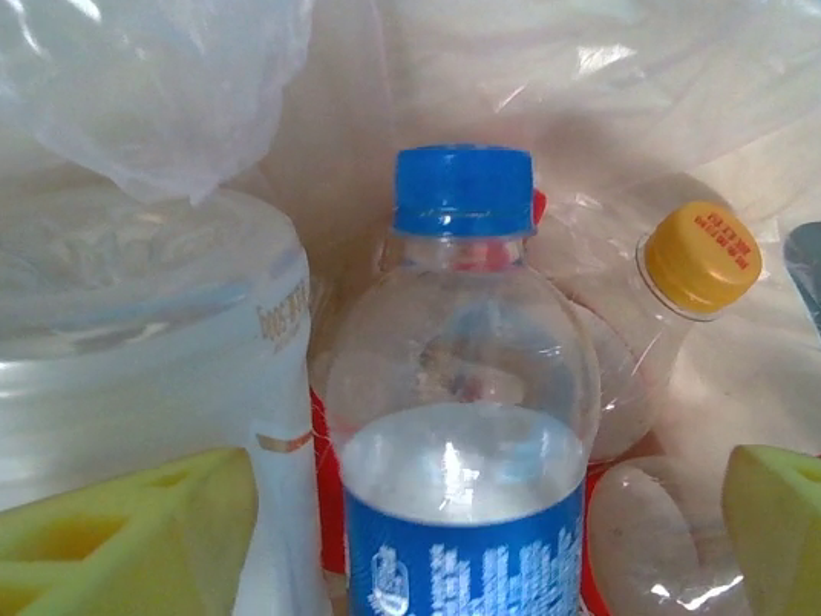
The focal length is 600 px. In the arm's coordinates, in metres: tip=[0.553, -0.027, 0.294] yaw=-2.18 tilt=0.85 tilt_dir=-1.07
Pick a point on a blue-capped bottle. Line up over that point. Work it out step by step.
Blue-capped bottle: at (480, 486)
Going straight down, the gripper lands at: (411, 465)
Error right in the picture ~ 0.013 m
Error up in the picture ~ -0.004 m
Picture right, in the arm's axes = (cos(yaw), sin(yaw)) = (cos(-2.18), sin(-2.18)) = (-0.572, -0.820)
Picture up, in the arm's axes = (-sin(yaw), cos(yaw)) = (0.820, -0.572)
Move = error right * picture right + error up * picture up = 0.013 * (-0.572, -0.820) + (-0.004) * (0.820, -0.572) = (-0.011, -0.008) m
New position = tip + move = (0.553, -0.027) + (-0.011, -0.008) = (0.542, -0.035) m
Distance to move = sqrt((-0.011)**2 + (-0.008)**2) = 0.014 m
Lined up to begin with (within 0.02 m)? 0.014 < 0.02, so yes
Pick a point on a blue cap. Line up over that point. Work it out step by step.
Blue cap: at (458, 190)
Going straight down, the gripper lands at: (411, 465)
Error right in the picture ~ 0.002 m
Error up in the picture ~ 0.055 m
Picture right, in the arm's axes = (cos(yaw), sin(yaw)) = (cos(-2.18), sin(-2.18)) = (-0.572, -0.820)
Picture up, in the arm's axes = (-sin(yaw), cos(yaw)) = (0.820, -0.572)
Move = error right * picture right + error up * picture up = 0.002 * (-0.572, -0.820) + 0.055 * (0.820, -0.572) = (0.044, -0.033) m
New position = tip + move = (0.553, -0.027) + (0.044, -0.033) = (0.597, -0.060) m
Distance to move = sqrt(0.044**2 + (-0.033)**2) = 0.055 m
Lined up to begin with (within 0.02 m)? 0.055 >= 0.02, so no
